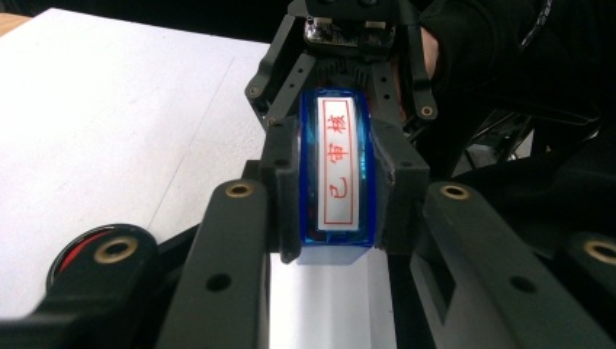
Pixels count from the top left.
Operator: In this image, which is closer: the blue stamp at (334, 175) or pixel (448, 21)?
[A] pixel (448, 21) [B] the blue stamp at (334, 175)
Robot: [B]
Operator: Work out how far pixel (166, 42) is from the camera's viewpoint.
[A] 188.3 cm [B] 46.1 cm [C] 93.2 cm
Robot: [B]
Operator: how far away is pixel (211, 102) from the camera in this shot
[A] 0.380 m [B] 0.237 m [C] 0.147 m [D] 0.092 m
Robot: [A]
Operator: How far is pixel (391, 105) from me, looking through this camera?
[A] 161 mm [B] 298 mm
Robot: [A]
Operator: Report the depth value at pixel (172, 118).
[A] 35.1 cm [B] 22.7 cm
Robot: [A]
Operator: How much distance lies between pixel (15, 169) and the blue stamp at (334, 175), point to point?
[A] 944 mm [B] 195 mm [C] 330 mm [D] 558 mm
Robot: [C]
